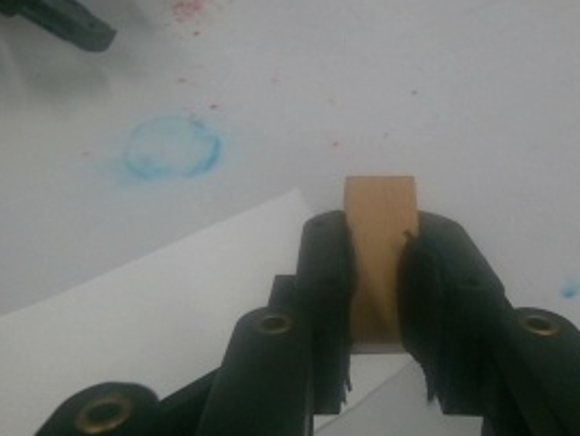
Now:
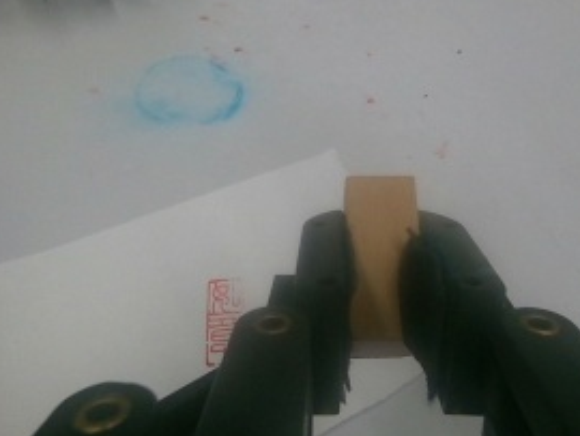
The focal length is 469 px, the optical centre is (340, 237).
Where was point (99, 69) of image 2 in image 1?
[90, 134]
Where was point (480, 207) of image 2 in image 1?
hidden
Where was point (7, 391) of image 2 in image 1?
[20, 428]
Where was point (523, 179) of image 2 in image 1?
[476, 204]
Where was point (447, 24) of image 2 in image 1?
[403, 69]
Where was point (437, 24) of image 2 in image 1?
[393, 69]
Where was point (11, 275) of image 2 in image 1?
[19, 324]
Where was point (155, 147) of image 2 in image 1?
[143, 200]
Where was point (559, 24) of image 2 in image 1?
[505, 60]
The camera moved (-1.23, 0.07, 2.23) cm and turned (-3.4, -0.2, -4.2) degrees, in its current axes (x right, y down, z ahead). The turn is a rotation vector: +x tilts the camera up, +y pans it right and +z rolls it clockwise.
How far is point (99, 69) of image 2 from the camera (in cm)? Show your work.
Same point in image 1: (90, 134)
Lens distortion: small
With the camera's turn undone = (90, 134) rotated by (3.4, 0.2, 4.2) degrees = (97, 86)
Shift in y = 86 - 69 = 17 px
Pixels from centre = 86 - 237 = -151 px
Depth = (focal length * move down - pixels from centre * move ahead) / shift = (469 * 0.07 - (-151) * 2.23) / 17 = (32.83 - (-336.73)) / 17 = 369.56 / 17 = 21.7 cm
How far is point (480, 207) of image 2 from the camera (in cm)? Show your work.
Same point in image 1: hidden, so can't triangulate
Depth by eye ~ 20.4 cm
